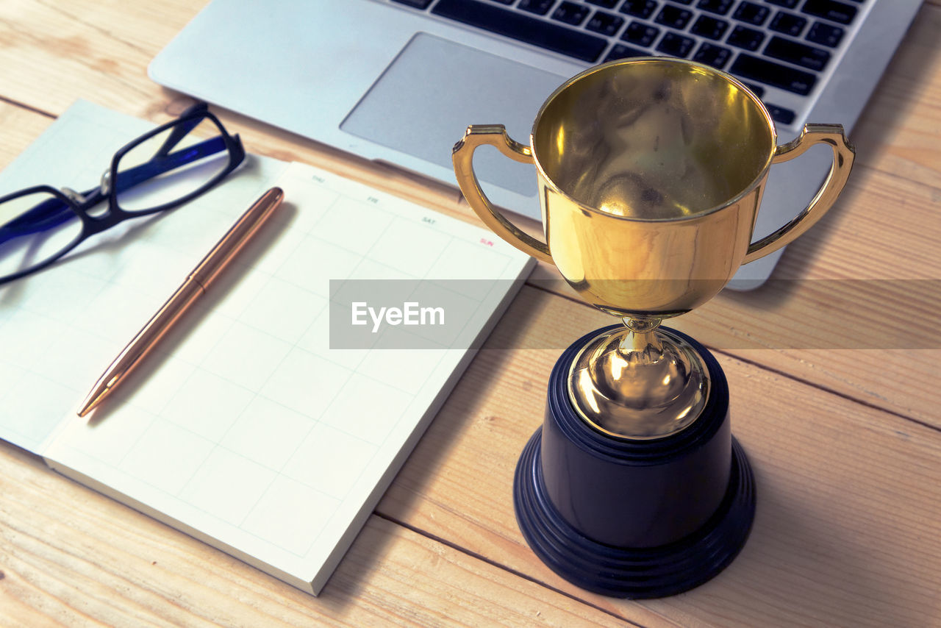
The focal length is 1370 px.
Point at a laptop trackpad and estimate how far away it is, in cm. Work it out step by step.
Position in the image: (453, 104)
Endpoints: (362, 99), (537, 110)
Span in pixels = sqrt((537 - 362)**2 + (110 - 99)**2) = 175 px
Actual span ~ 8.2 cm
Distance from the camera = focal length * actual span / span in pixels = 1370 * 8.2 / 175 = 64.2 cm
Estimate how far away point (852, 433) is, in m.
0.540
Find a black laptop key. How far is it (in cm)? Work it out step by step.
Position in the image: (773, 73)
Endpoints: (732, 63), (813, 84)
Span in pixels = sqrt((813 - 732)**2 + (84 - 63)**2) = 84 px
Actual span ~ 3.8 cm
Distance from the camera = focal length * actual span / span in pixels = 1370 * 3.8 / 84 = 62.0 cm
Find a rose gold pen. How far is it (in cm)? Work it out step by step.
Position in the image: (184, 296)
Endpoints: (80, 415), (279, 189)
Span in pixels = sqrt((279 - 80)**2 + (415 - 189)**2) = 301 px
Actual span ~ 12.8 cm
Distance from the camera = focal length * actual span / span in pixels = 1370 * 12.8 / 301 = 58.3 cm
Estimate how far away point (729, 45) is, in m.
0.630
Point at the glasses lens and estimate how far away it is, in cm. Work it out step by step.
Position in the image: (171, 165)
Endpoints: (117, 195), (222, 136)
Span in pixels = sqrt((222 - 117)**2 + (195 - 136)**2) = 120 px
Actual span ~ 5.6 cm
Distance from the camera = focal length * actual span / span in pixels = 1370 * 5.6 / 120 = 63.9 cm
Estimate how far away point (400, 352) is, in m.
0.563
